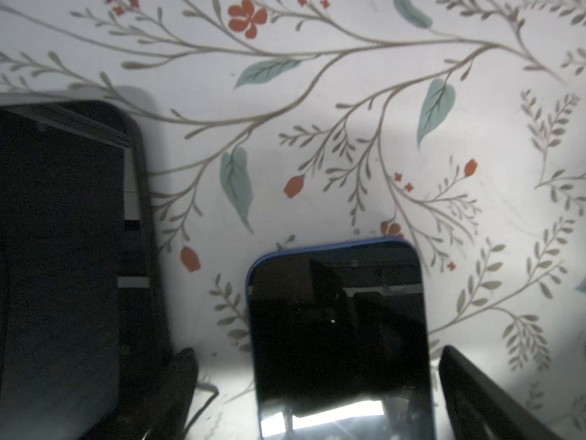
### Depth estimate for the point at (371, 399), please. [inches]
I'd say 4 inches.

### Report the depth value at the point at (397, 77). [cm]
Its depth is about 11 centimeters.

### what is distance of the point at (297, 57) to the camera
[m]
The depth is 0.11 meters.

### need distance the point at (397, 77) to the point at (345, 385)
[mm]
Roughly 130 millimeters.

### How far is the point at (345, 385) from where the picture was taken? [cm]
I'd estimate 10 centimeters.

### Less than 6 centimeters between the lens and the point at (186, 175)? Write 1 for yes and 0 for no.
0

